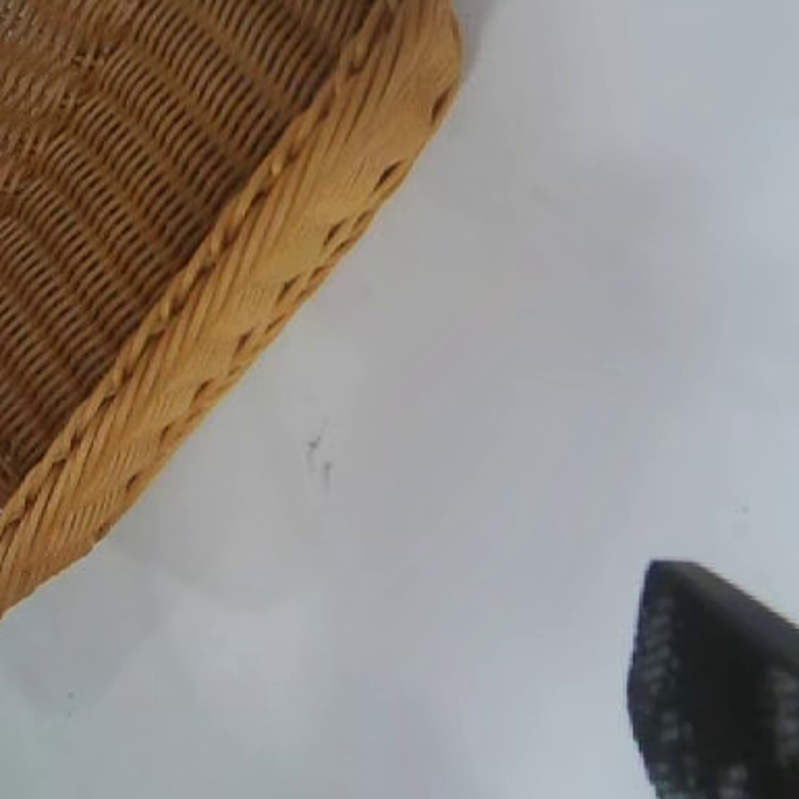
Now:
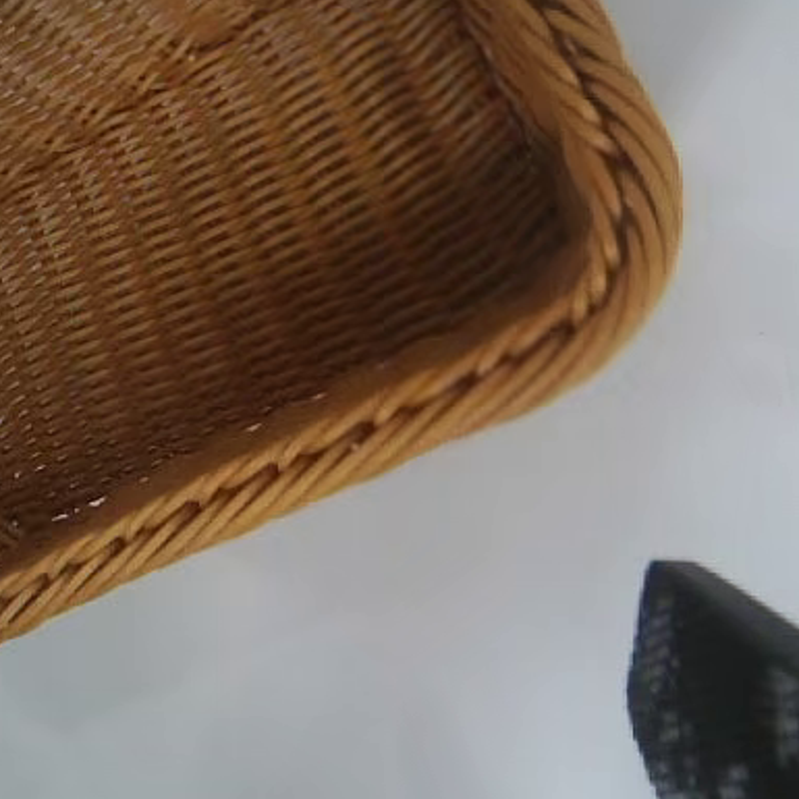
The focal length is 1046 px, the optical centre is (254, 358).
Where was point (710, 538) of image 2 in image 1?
[704, 535]
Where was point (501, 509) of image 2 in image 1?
[495, 506]
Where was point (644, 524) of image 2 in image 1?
[638, 520]
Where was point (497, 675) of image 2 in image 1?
[491, 672]
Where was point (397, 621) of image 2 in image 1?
[392, 619]
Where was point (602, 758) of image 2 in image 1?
[596, 754]
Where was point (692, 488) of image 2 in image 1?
[685, 485]
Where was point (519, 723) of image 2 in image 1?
[514, 719]
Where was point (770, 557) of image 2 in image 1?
[763, 553]
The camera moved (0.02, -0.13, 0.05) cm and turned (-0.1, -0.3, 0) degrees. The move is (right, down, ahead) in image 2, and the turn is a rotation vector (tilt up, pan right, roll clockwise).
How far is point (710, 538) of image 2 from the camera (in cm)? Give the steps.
In image 1: (704, 535)
Lens distortion: small
Without the rotation = (704, 535) rotated by (0.1, 0.3, 0) degrees = (710, 534)
Disparity in y = 534 - 538 = -4 px, too small to triangulate
Depth ≈ 25.4 cm
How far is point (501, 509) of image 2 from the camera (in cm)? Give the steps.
In image 1: (495, 506)
Lens distortion: small
Without the rotation = (495, 506) rotated by (0.1, 0.3, 0) degrees = (501, 504)
Disparity in y = 504 - 509 = -5 px, too small to triangulate
Depth ≈ 28.5 cm
